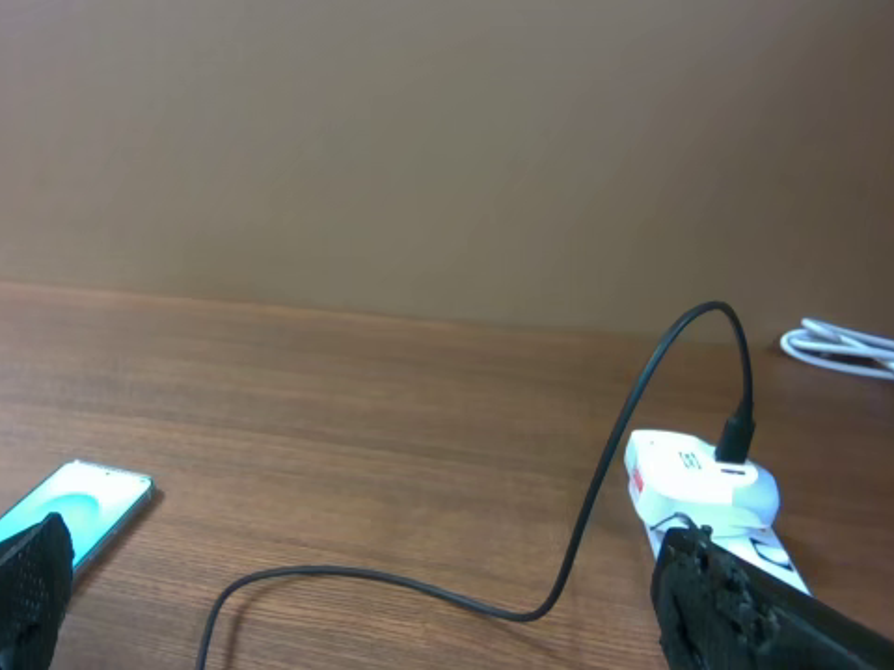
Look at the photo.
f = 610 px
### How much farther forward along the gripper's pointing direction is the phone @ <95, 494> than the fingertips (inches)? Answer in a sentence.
The gripper's remaining advance to be level with the phone @ <95, 494> is 9 in.

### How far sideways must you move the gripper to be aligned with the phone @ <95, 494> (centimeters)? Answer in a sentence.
The left/right displacement of the phone @ <95, 494> relative to the tool tip is 17 cm left.

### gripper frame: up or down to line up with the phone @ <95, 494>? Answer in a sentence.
In the gripper's frame, pointing straight at the phone @ <95, 494> requires the gripper to move down.

